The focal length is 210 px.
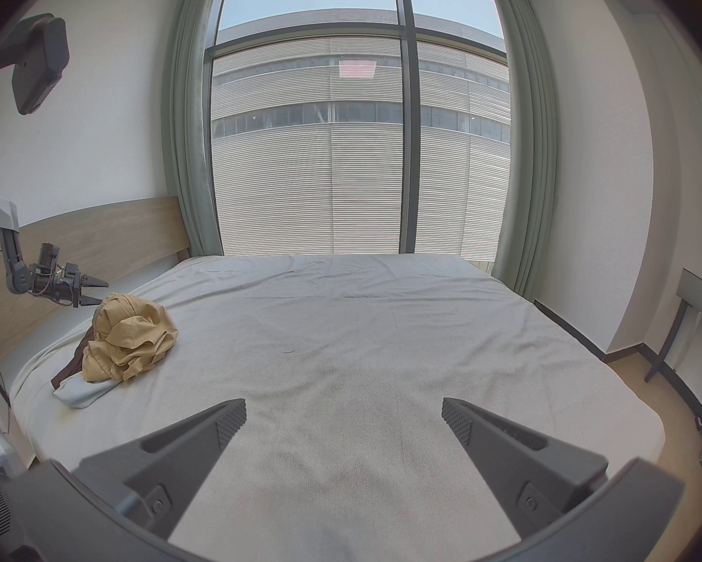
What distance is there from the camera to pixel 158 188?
109.1 centimetres

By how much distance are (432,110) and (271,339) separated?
161.5cm

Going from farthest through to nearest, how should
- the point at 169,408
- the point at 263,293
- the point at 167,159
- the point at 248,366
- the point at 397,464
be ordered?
the point at 167,159 → the point at 263,293 → the point at 248,366 → the point at 169,408 → the point at 397,464

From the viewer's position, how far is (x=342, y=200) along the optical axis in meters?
1.439

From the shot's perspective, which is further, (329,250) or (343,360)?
(329,250)

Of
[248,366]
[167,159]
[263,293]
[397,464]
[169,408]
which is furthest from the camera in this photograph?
[167,159]

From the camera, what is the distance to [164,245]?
1.099m

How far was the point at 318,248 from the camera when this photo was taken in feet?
5.022

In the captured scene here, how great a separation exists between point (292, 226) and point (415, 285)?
3.286ft

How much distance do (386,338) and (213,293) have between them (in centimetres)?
72.1

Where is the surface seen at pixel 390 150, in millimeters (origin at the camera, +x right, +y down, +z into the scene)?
(272, -894, 1332)

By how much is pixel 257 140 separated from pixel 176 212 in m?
0.768

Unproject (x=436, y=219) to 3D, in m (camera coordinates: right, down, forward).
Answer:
(0.588, -0.428, 1.392)

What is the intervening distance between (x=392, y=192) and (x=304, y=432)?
4.847 feet

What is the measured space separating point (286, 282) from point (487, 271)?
1489 mm

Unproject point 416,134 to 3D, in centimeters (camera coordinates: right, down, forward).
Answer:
(41.3, -92.0, 116.4)

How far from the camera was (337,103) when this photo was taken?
121.0 centimetres

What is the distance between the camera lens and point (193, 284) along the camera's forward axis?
35.09 inches

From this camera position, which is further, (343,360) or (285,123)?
(285,123)

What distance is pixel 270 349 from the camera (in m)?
0.493

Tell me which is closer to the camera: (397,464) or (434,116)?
(397,464)

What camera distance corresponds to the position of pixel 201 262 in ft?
4.070

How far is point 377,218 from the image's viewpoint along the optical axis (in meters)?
1.490
